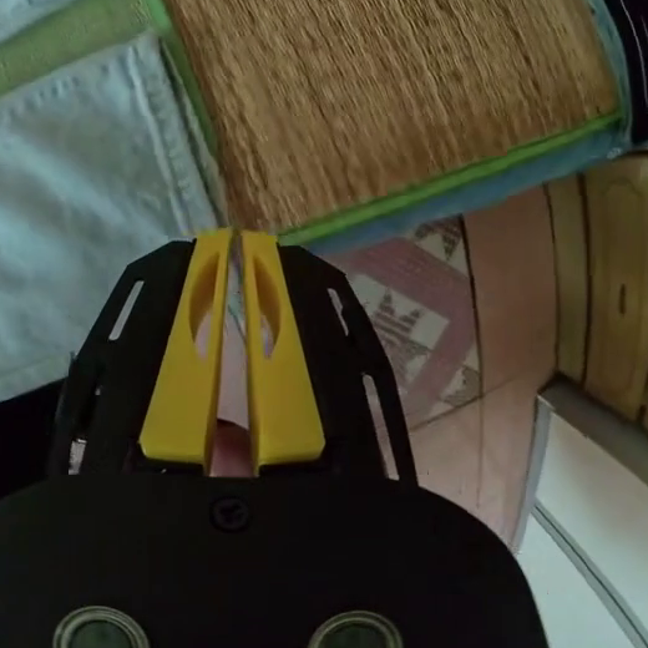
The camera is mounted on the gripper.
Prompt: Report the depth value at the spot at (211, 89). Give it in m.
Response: 0.202 metres

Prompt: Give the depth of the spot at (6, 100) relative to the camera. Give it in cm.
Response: 15.6 centimetres

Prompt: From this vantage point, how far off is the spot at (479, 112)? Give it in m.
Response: 0.257 metres

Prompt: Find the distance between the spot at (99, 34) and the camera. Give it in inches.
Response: 6.4 inches

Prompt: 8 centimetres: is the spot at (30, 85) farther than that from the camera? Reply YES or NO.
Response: YES

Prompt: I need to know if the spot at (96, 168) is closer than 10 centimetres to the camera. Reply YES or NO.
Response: NO

